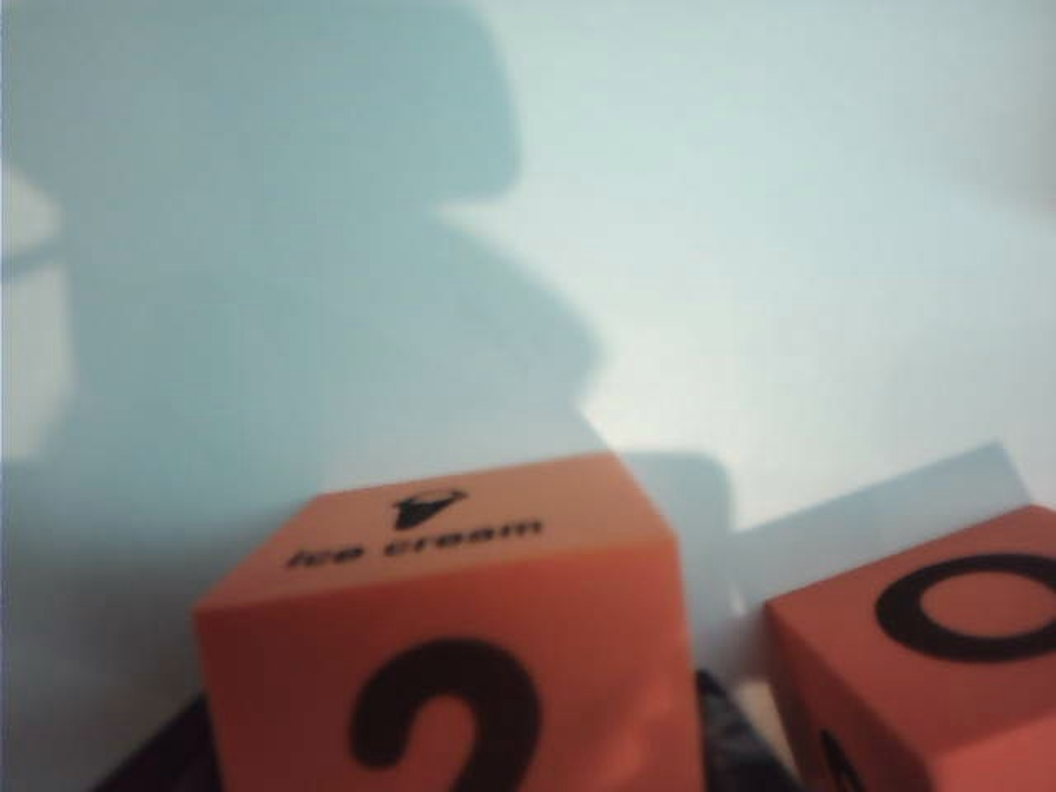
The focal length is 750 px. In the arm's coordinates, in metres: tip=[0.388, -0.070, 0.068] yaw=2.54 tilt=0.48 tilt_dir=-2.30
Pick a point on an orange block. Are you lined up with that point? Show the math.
Orange block: at (474, 631)
Going straight down, the gripper lands at: (468, 698)
Offset right in the picture ≈ 0.001 m
Offset up in the picture ≈ 0.014 m
Picture right, in the arm's axes = (cos(yaw), sin(yaw)) = (cos(2.54), sin(2.54)) = (-0.824, 0.566)
Picture up, in the arm's axes = (-sin(yaw), cos(yaw)) = (-0.566, -0.824)
Move = offset right * picture right + offset up * picture up = 0.001 * (-0.824, 0.566) + 0.014 * (-0.566, -0.824) = (-0.009, -0.011) m
Goal = tip + move = (0.388, -0.070) + (-0.009, -0.011) = (0.379, -0.081) m
Length of the move = sqrt((-0.009)^2 + (-0.011)^2) = 0.014 m
Lined up (within 0.02 m)? 0.014 < 0.02, so yes
